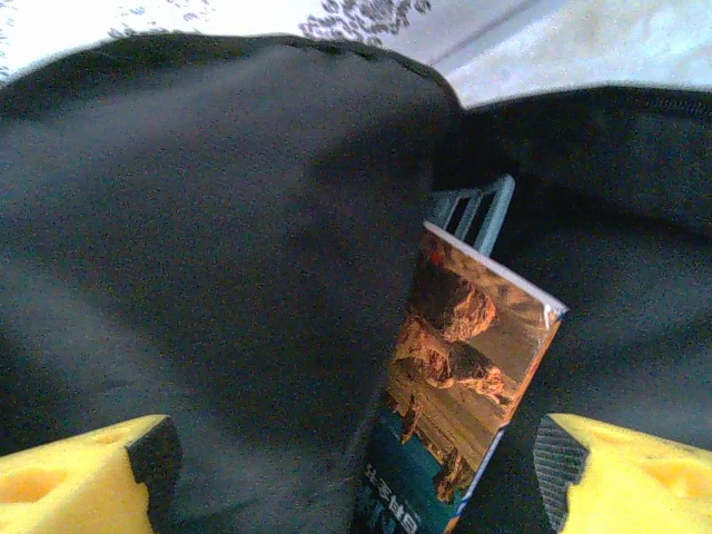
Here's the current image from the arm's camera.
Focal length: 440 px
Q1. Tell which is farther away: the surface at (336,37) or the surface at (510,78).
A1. surface at (336,37)

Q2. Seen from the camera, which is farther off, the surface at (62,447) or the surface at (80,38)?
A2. surface at (80,38)

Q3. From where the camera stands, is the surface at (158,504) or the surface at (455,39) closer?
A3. surface at (158,504)

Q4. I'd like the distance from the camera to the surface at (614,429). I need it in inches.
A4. 3.2

